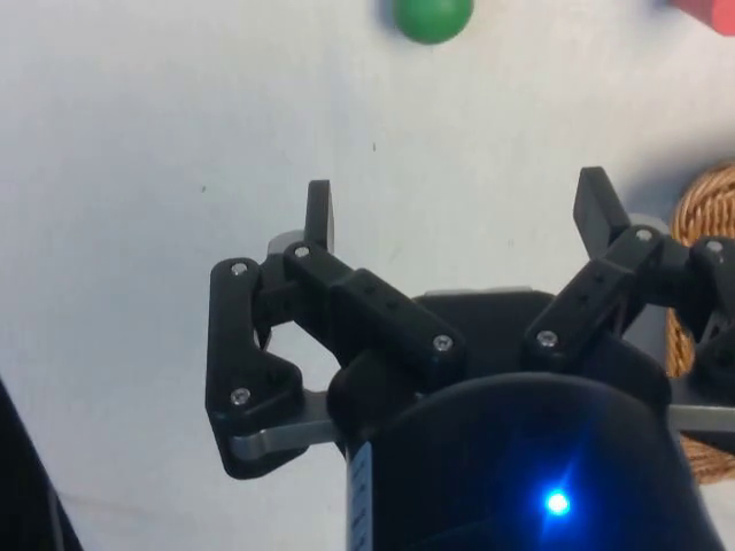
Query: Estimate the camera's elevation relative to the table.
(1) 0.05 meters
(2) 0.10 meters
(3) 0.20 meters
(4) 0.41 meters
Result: 4
